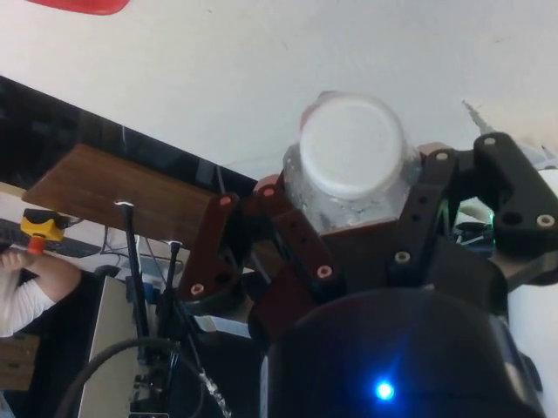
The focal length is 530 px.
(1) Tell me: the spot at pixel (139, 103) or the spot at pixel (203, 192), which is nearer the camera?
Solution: the spot at pixel (139, 103)
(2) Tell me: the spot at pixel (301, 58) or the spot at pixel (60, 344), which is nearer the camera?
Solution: the spot at pixel (301, 58)
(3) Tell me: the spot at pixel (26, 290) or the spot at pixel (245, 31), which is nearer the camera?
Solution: the spot at pixel (245, 31)
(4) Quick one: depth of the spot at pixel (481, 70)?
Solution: 558mm
